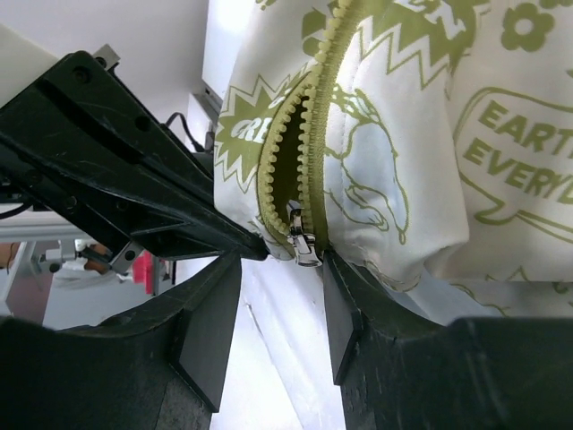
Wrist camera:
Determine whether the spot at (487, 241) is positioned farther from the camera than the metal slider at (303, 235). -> no
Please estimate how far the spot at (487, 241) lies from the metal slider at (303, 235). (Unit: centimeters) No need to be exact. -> About 6 cm, straight-line.
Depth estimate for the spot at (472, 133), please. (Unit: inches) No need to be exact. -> Depth: 4 in.
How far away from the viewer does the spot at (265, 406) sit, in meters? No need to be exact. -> Around 0.39 m.
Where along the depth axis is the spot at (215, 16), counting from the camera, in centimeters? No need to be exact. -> About 56 cm from the camera.
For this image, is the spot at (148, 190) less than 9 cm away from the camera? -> no
